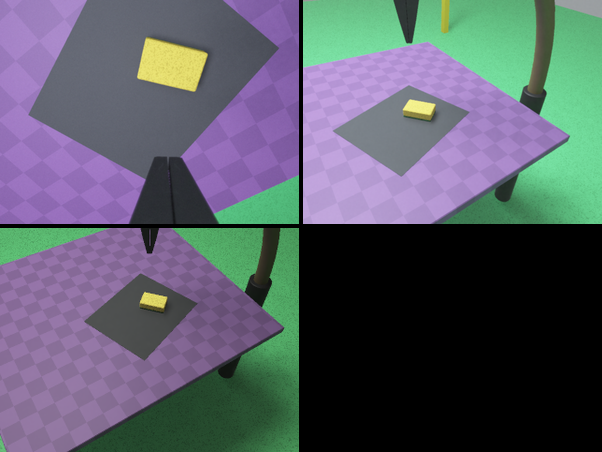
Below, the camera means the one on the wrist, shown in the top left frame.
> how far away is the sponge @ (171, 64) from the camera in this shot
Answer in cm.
around 32.3 centimetres
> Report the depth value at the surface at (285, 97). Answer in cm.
around 37.7 centimetres
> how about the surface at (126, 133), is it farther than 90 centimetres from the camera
no
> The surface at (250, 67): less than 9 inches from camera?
no
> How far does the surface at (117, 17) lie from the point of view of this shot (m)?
around 0.327 metres
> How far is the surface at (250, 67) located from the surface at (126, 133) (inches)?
around 9.4 inches
